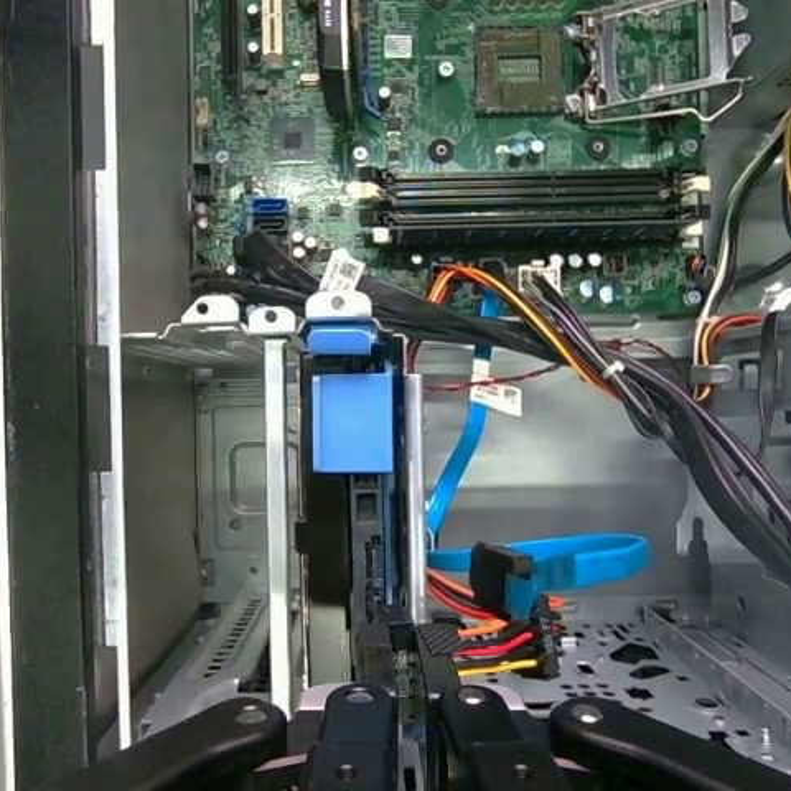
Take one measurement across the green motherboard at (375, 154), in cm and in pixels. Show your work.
Actual span ≈ 24.4 cm
Edges: (194, 152), (701, 158)
Apparent span = √((701 − 194)² + (158 − 152)²) = 507 px
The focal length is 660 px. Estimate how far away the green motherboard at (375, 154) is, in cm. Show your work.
Depth = focal length × actual span ÷ apparent span = 660 × 24.4 ÷ 507 = 31.8 cm
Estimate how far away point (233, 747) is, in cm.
10.1
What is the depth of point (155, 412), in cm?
25.9
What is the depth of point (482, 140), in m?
0.313
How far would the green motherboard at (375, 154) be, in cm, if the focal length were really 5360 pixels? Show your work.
Depth = focal length × actual span ÷ apparent span = 5360 × 24.4 ÷ 507 = 258.0 cm
